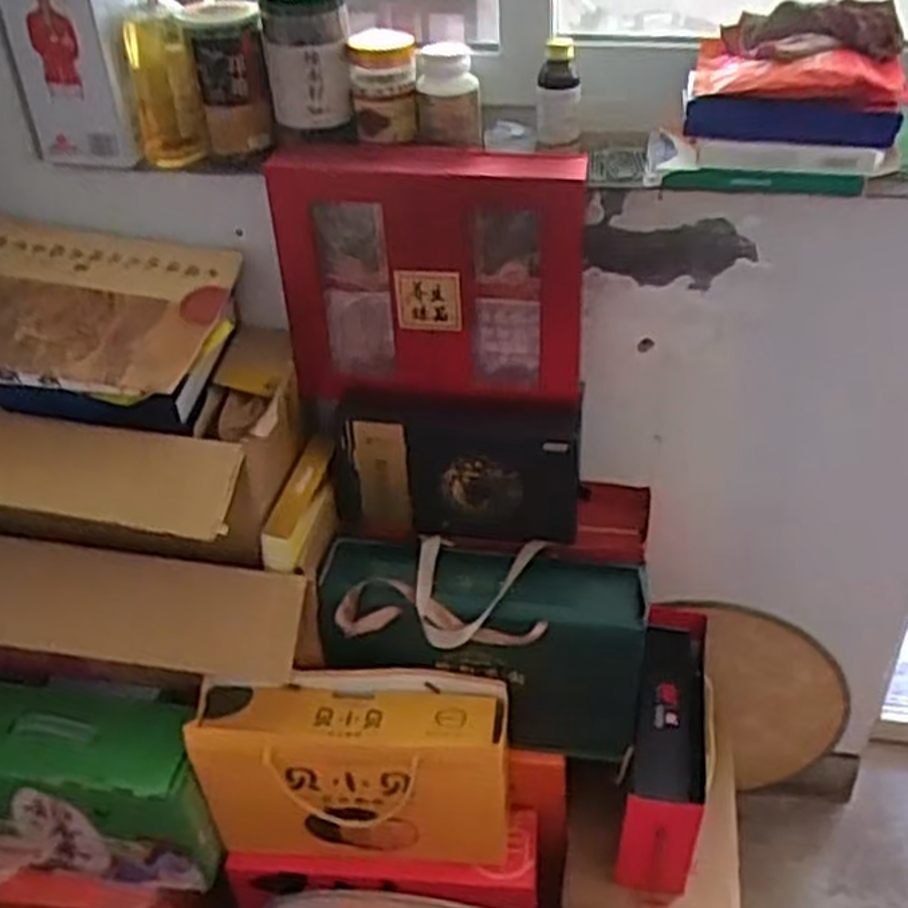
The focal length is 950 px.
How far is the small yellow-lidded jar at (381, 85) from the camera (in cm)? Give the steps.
Endpoints: (381, 28), (382, 144)
Physical size ≈ 12.3 cm
Apparent size = sqrt((382 - 381)^2 + (144 - 28)^2) = 116 px
Distance from the camera = focal length * physical size / apparent size = 950 * 12.3 / 116 = 100.7 cm
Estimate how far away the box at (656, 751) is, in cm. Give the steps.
Endpoints: (689, 611), (652, 894)
Physical size ≈ 37.1 cm
Apparent size = sqrt((689 - 652)^2 + (894 - 611)^2) = 285 px
Distance from the camera = focal length * physical size / apparent size = 950 * 37.1 / 285 = 123.7 cm
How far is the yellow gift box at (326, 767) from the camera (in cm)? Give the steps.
Endpoints: (185, 750), (508, 767)
Physical size ≈ 38.3 cm
Apparent size = sqrt((508 - 185)^2 + (767 - 750)^2) = 323 px
Distance from the camera = focal length * physical size / apparent size = 950 * 38.3 / 323 = 112.6 cm
